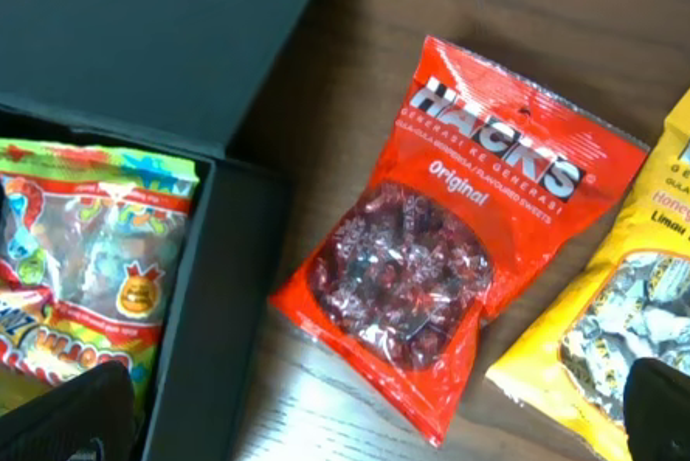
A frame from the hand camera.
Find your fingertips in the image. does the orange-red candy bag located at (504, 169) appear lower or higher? higher
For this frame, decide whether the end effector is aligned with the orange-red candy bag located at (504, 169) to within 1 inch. no
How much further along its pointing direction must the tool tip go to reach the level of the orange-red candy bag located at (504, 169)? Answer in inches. 5.8 inches
